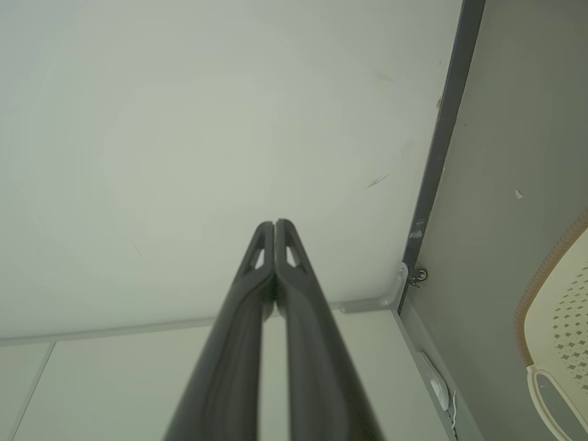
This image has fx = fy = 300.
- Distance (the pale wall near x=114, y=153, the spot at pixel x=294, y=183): 42.2 cm
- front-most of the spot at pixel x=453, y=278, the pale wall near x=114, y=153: the pale wall near x=114, y=153
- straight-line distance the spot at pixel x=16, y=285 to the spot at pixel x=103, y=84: 70.6 cm
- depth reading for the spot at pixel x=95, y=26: 48.5 cm
